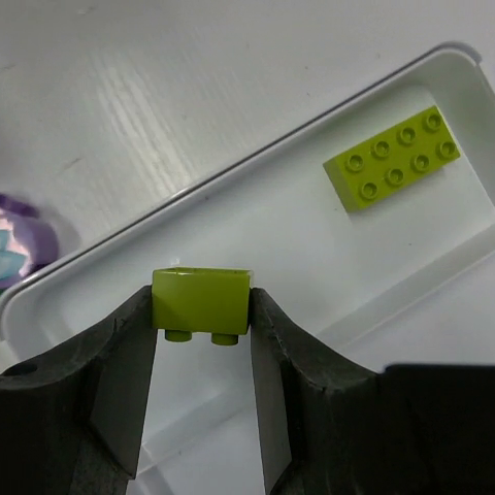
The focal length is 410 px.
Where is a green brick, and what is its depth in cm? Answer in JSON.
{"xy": [417, 146], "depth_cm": 21.5}
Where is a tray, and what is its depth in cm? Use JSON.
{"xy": [343, 272], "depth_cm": 23.2}
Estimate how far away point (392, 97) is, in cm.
23.4
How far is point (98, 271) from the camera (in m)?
0.223
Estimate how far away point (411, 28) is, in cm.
24.0
